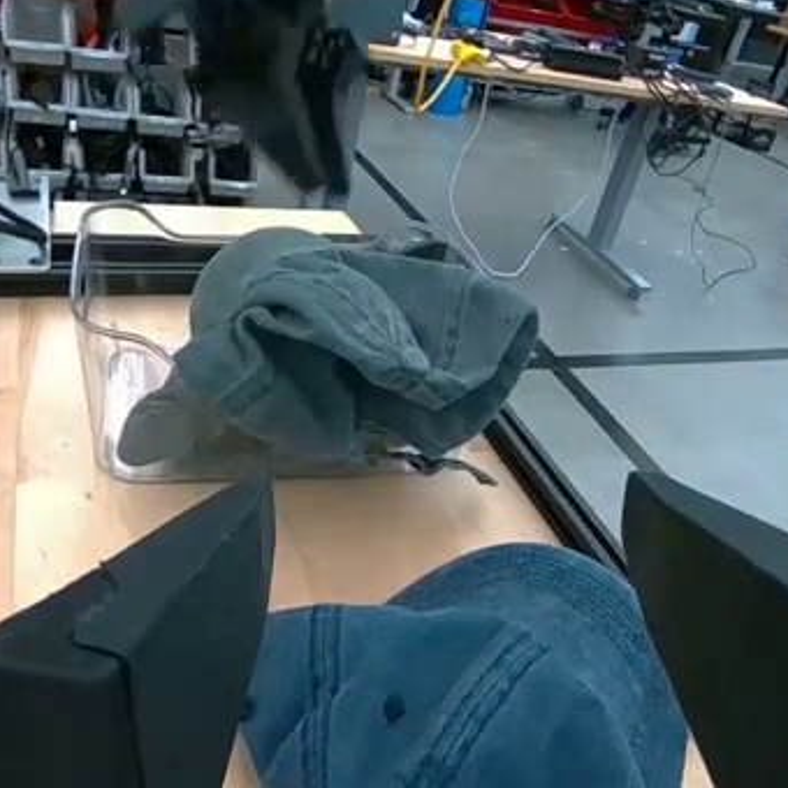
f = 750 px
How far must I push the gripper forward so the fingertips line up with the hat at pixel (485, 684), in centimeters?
12.9cm

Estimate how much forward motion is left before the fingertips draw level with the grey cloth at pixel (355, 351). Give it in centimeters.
26.1cm

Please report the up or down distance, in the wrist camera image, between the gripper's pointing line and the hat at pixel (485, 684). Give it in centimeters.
15.6cm down

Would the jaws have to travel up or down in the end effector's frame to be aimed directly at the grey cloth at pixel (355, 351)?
down

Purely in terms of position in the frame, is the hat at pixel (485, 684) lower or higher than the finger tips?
lower

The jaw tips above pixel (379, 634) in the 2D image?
yes

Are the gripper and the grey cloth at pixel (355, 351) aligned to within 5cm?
no

